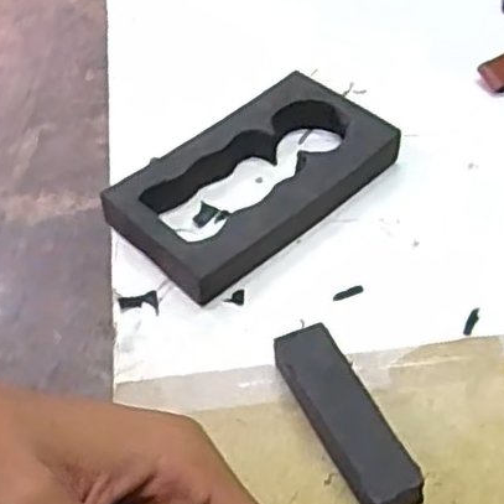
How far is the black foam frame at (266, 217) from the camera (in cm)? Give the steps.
Edges: (145, 255), (355, 102)
True size ≈ 13.7 cm
Size in pixels = √((355 − 145)² + (255 − 102)²) = 260 px
Focal length ≈ 790 px
Distance = focal length × true size ÷ size in pixels = 790 × 13.7 ÷ 260 = 41.6 cm
